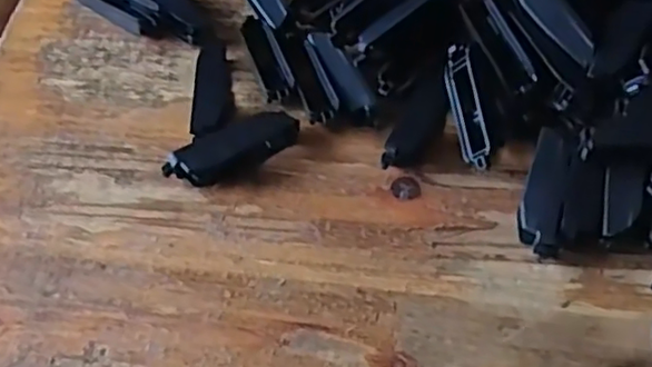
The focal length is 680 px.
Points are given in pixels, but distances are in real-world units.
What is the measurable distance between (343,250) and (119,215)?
0.119 m

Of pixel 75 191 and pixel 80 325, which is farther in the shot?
pixel 75 191

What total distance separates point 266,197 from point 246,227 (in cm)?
2.0

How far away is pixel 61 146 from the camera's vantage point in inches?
15.18

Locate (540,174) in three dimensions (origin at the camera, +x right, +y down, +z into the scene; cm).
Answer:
(11.0, -0.5, 35.0)

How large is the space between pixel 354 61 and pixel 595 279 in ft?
0.569

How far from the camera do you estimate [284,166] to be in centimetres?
37.4

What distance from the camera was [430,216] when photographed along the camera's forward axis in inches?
14.03

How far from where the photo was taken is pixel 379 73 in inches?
15.18

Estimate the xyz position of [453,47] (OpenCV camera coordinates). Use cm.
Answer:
(7.1, -7.6, 38.1)

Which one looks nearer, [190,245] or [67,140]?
[190,245]

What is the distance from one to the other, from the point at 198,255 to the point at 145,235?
0.102ft

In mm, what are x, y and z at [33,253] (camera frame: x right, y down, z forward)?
(-150, 36, 350)

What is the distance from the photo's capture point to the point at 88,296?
0.337 metres

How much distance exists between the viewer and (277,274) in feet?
1.115

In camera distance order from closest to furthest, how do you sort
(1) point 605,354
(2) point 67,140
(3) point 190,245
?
(1) point 605,354
(3) point 190,245
(2) point 67,140

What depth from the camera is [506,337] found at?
32.1 cm

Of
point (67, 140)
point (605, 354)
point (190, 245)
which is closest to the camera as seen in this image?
point (605, 354)

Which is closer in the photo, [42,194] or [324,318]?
[324,318]

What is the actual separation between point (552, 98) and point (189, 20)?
0.218 m

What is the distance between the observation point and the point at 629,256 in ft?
1.120

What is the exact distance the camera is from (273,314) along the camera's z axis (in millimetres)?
328
